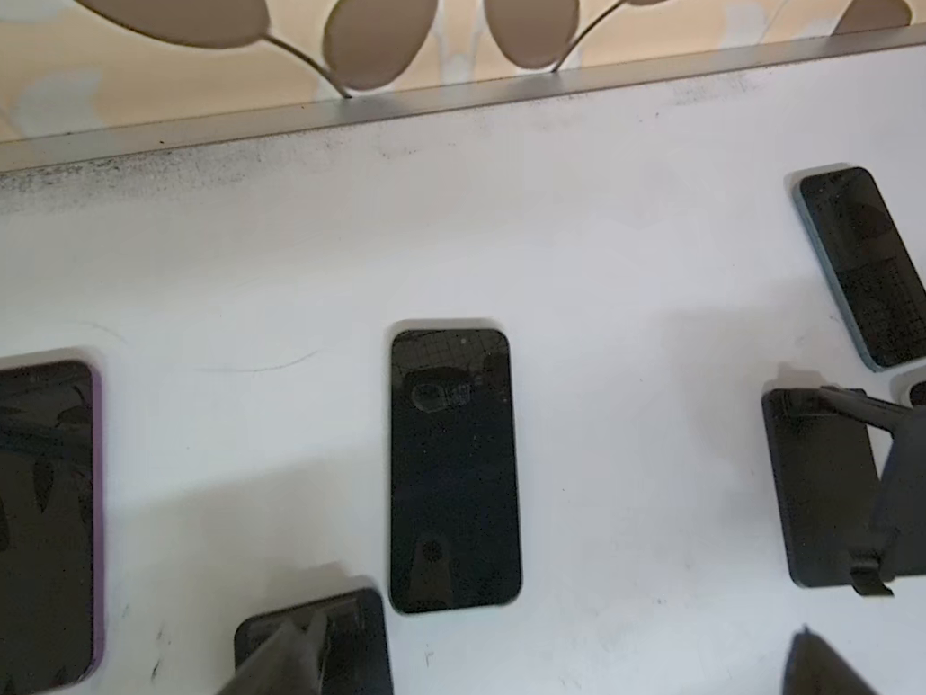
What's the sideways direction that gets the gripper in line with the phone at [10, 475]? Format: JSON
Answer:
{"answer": "left"}
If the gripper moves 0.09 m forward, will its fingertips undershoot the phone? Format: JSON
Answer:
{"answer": true}
